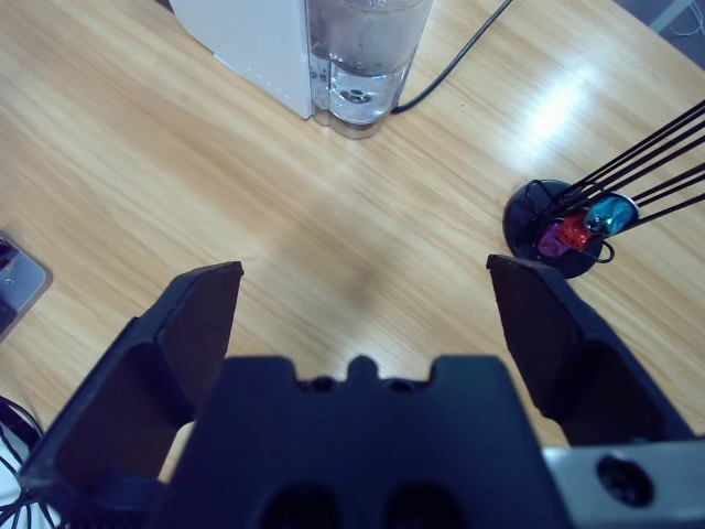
The range from the camera to pixel 511,120 is 378 millimetres.
The actual distance between pixel 342,148 and pixel 445,129 is close to 120 millimetres.
Measured from the camera, pixel 416,287 is 333 millimetres away.
The distance from pixel 511,120 to pixel 61,377 is 524 millimetres.
Pixel 342,148 appears at a camera distance of 350 millimetres.
